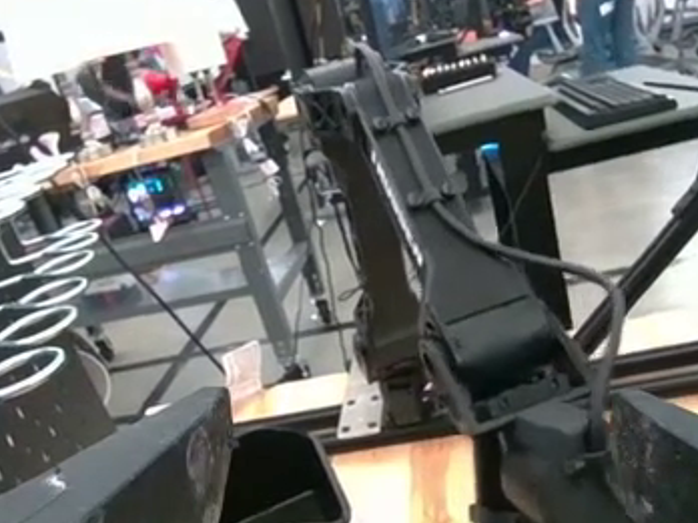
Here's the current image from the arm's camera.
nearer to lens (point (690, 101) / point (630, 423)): Point (630, 423).
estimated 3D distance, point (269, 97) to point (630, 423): 255 cm.
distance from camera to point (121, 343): 324 cm.
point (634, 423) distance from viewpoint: 10 cm.
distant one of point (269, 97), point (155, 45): Point (269, 97).
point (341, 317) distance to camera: 290 cm.
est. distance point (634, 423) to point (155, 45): 221 cm.
